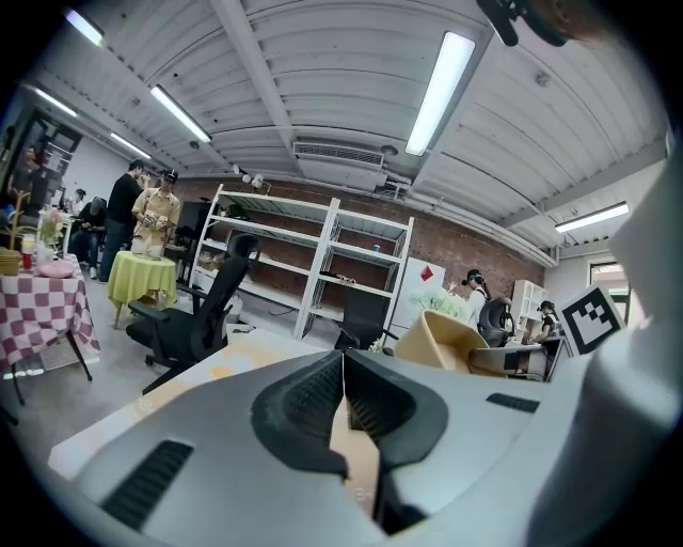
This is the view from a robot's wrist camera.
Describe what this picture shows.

A wide-angle view over a gripper shows a large workspace with tables, office chairs, white shelving and several people.

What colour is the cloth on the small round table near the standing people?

The cloth is yellow-green.

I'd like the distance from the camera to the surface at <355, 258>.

About 8.0 feet.

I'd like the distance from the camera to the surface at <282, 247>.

It's roughly 8.4 feet from the lens.

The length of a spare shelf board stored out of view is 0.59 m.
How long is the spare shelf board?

0.59 m

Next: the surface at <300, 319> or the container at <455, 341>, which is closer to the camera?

The container at <455, 341> is closest.

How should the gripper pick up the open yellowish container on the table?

Pinch its rim gently and keep it level.

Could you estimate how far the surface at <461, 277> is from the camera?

Close to 7.7 feet.

